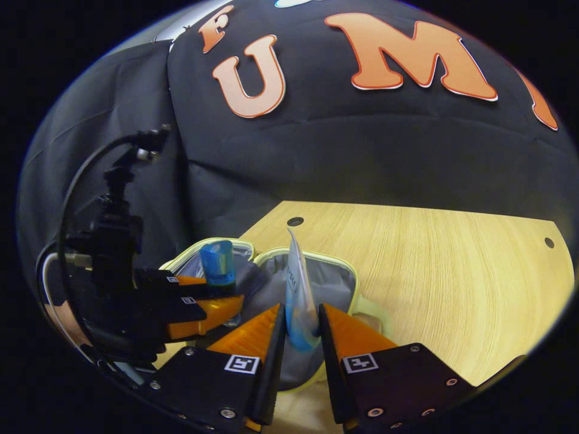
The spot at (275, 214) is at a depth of 67.5 cm.
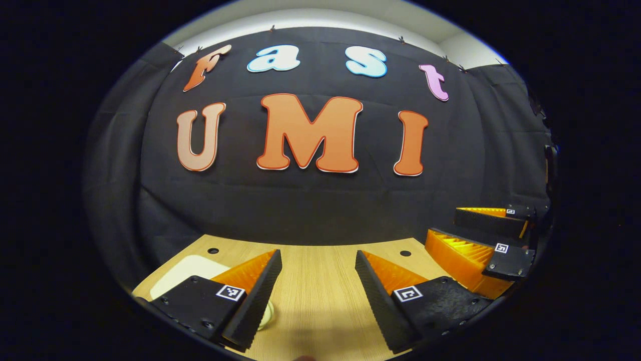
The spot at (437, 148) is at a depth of 57.4 cm.
